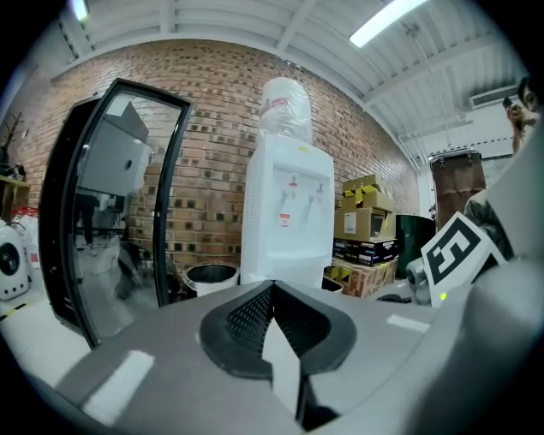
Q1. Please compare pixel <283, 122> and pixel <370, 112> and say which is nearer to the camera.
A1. Pixel <283, 122> is in front.

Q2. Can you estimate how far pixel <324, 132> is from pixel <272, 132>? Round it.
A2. Straight line: 0.93m.

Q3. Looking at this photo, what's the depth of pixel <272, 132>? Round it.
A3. 0.45m, roughly.

